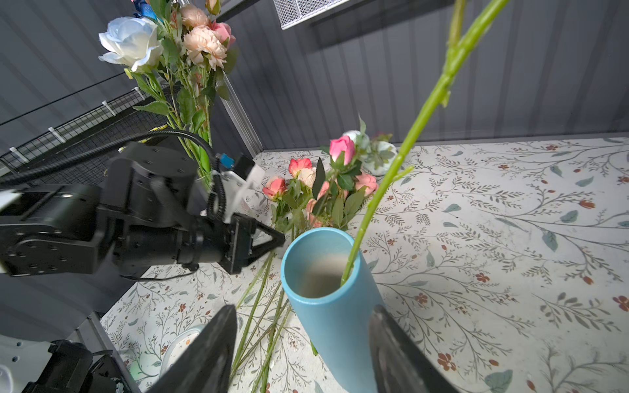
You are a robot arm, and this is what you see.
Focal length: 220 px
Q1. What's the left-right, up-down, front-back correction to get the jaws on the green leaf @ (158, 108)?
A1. left by 234mm, up by 39mm, forward by 324mm

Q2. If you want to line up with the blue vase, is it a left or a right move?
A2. right

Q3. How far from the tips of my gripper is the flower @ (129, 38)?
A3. 381mm

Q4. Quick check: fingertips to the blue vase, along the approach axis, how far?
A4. 45mm

